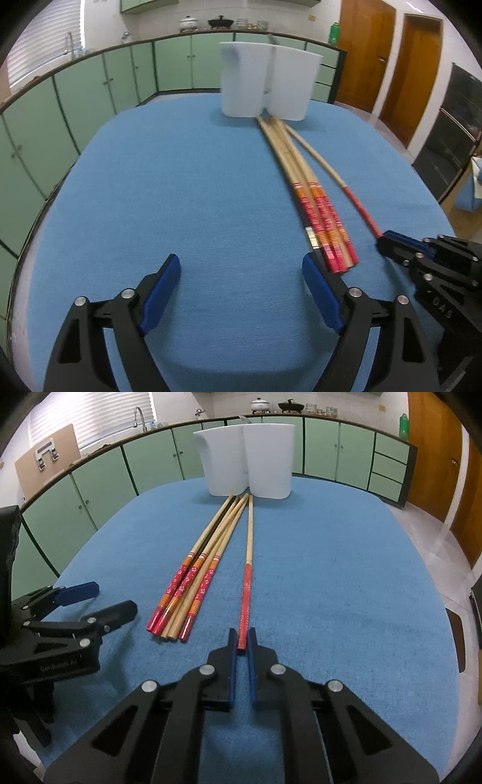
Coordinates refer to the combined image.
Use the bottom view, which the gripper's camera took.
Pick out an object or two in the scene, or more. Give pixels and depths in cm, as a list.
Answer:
- single bamboo chopstick (247, 572): 16.4 cm
- blue cloth (346, 578): 15.4 cm
- blue-clothed desk (331, 572): 16.0 cm
- white twin-compartment holder (245, 461): 23.4 cm

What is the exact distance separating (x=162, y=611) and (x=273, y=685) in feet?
0.362

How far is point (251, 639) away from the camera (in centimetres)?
11.0

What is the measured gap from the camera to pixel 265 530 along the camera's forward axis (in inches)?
8.29

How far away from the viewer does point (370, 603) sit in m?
0.135

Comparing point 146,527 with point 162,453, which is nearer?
point 146,527

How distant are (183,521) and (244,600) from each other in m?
0.173

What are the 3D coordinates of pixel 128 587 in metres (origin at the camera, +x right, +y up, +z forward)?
(-0.123, 0.003, 0.175)

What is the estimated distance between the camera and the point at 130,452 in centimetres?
90.2

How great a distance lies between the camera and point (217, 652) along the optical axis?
0.304 ft

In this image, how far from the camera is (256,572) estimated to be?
6.65 inches

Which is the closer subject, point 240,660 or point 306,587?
point 240,660

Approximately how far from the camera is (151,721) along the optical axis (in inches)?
1.85

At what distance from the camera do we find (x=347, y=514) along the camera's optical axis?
22.8 centimetres

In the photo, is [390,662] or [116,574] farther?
[116,574]

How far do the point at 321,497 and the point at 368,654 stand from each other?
0.260 m

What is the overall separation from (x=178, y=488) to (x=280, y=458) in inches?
9.97

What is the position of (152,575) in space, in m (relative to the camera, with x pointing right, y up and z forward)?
(-0.096, 0.015, 0.181)
